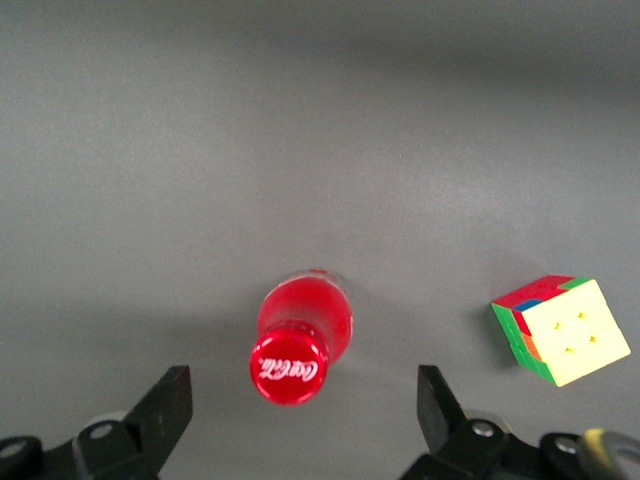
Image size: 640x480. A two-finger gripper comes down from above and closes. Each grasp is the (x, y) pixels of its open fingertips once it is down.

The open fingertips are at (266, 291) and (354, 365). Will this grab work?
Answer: Yes

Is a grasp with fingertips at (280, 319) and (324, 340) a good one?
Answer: No

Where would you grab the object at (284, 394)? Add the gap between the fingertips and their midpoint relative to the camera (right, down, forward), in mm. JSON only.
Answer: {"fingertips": [[247, 306], [357, 353]], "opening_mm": 52, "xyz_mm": [-10, 39, 169]}

